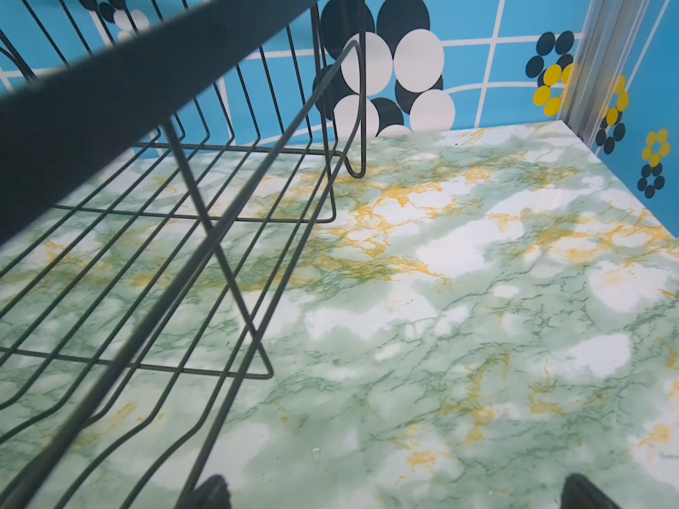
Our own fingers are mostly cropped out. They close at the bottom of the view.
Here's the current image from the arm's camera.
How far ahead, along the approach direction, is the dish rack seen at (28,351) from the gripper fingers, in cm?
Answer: 10.7
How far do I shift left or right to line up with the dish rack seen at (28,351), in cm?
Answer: left 21.8
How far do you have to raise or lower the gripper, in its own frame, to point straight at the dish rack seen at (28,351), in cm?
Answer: down 3.0
